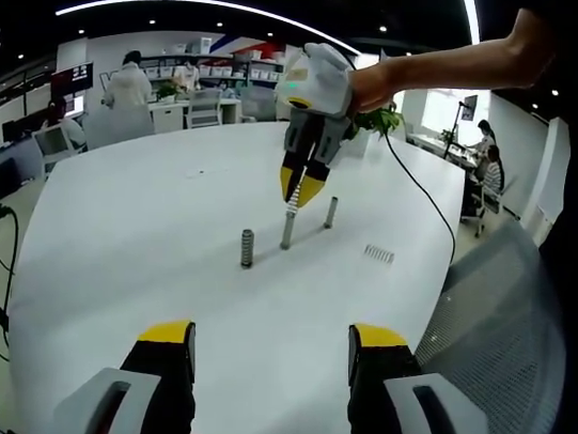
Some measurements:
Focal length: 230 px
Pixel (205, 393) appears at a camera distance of 15.0 cm.
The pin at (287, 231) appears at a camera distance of 33.5 cm.
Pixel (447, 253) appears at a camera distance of 39.7 cm.
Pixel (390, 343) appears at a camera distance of 8.2 cm.
